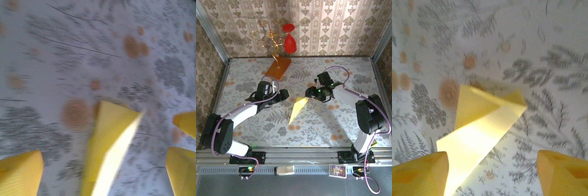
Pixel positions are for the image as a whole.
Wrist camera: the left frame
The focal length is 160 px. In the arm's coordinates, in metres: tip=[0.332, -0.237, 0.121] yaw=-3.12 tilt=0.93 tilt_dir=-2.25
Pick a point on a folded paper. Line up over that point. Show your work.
Folded paper: at (108, 134)
Where the gripper would land: (40, 146)
Gap right in the image ≈ 0.076 m
Gap up in the image ≈ 0.011 m
Image right, in the arm's axes = (cos(yaw), sin(yaw)) = (cos(-3.12), sin(-3.12)) = (-1.000, -0.022)
Image up, in the arm's axes = (-sin(yaw), cos(yaw)) = (0.022, -1.000)
Move = gap right × image right + gap up × image up = 0.076 × (-1.000, -0.022) + 0.011 × (0.022, -1.000) = (-0.076, -0.013) m
Goal = tip + move = (0.332, -0.237) + (-0.076, -0.013) = (0.256, -0.250) m
Length of the move = √((-0.076)² + (-0.013)²) = 0.077 m
Lined up before the move (within 0.02 m)? 0.077 ≥ 0.02, so no
